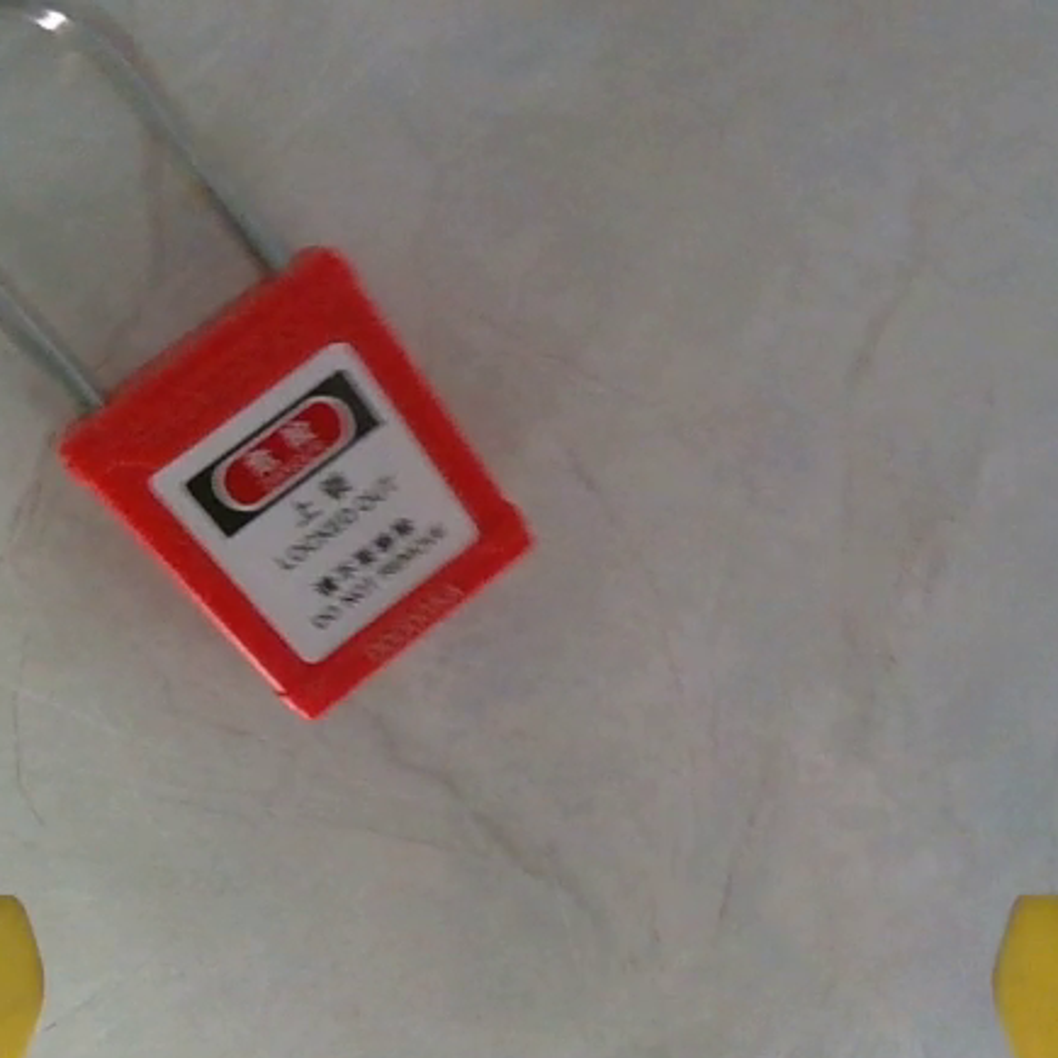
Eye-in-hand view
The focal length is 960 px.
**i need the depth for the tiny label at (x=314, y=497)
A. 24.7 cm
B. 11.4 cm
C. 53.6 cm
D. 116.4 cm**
B. 11.4 cm

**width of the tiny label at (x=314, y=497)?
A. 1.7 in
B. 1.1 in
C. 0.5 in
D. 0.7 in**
B. 1.1 in

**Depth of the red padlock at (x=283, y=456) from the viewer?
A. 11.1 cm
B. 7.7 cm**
A. 11.1 cm

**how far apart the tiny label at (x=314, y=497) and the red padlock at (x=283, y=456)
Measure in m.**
0.006 m

